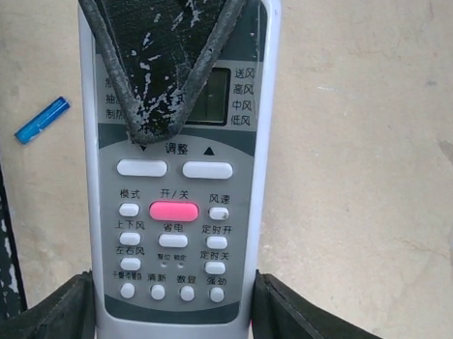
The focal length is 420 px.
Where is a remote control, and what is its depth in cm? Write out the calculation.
Position in the image: (175, 216)
Endpoints: (87, 178), (264, 178)
Span in the image = 264 - 87 = 177 px
True span ≈ 4.7 cm
Distance = focal length · true span / span in the image = 420 · 4.7 / 177 = 11.2 cm
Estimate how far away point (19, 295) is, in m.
0.28
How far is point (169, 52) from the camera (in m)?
0.10
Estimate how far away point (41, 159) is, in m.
0.29
